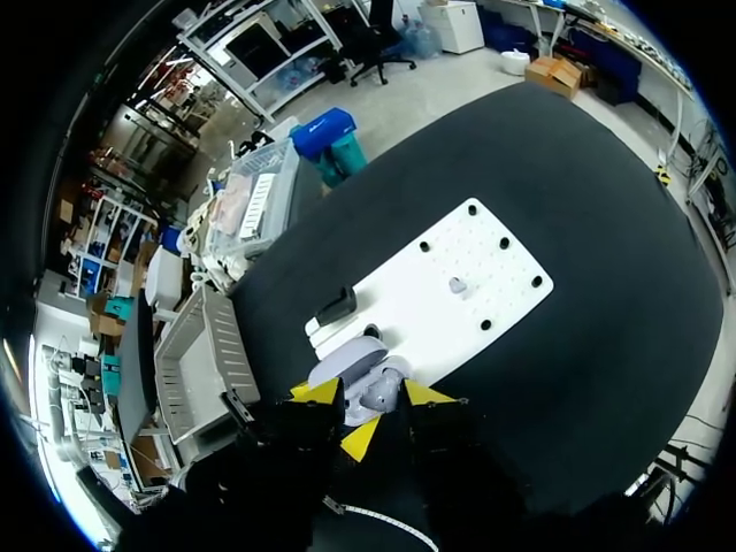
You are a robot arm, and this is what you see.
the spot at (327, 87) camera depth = 200.4cm.
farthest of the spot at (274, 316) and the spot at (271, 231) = The spot at (271, 231).
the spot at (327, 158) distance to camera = 118.6cm.
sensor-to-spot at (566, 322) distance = 21.5cm.
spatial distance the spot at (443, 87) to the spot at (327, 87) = 141.0cm.
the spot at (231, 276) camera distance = 78.1cm.
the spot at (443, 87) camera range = 138.0cm.
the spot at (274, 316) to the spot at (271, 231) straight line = 25.6cm.
